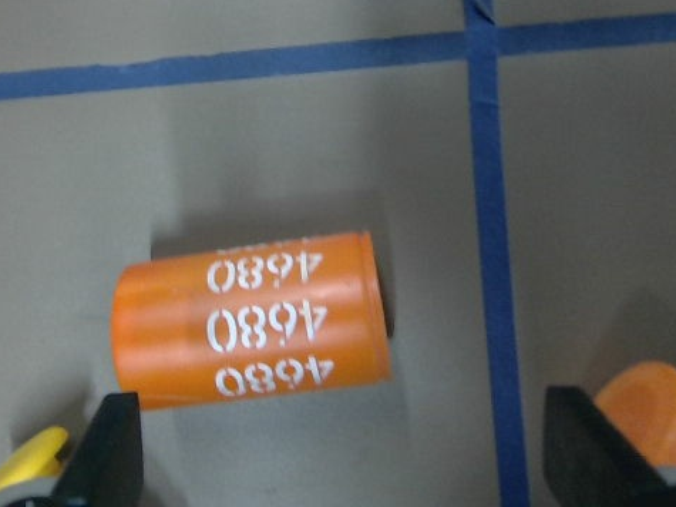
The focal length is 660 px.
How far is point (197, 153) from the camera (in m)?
0.23
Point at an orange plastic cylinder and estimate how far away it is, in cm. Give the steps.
Position in the image: (279, 318)
Opposite edges: (111, 340), (381, 305)
Apparent span = √((381 - 111)² + (340 - 305)²) = 272 px
Physical span ≈ 8.0 cm
Distance from the camera = focal length · physical span / apparent span = 660 · 8.0 / 272 = 19.4 cm
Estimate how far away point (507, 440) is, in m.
0.23
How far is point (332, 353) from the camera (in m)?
0.19
